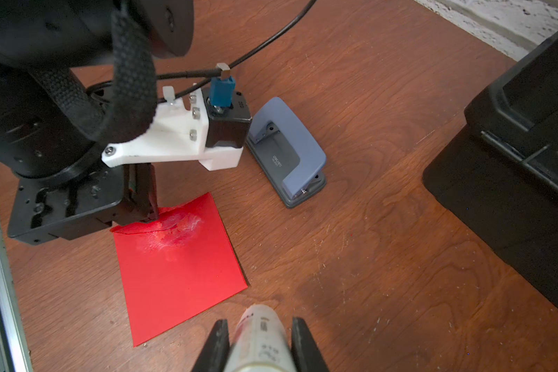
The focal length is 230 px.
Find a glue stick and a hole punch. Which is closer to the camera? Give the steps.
Glue stick: at (262, 357), depth ≈ 6.2 cm
Hole punch: at (287, 155), depth ≈ 27.5 cm
Depths: 6.2 < 27.5
Closer: glue stick
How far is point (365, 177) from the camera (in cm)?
27.9
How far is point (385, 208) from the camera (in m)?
0.262
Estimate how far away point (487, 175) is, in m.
0.200
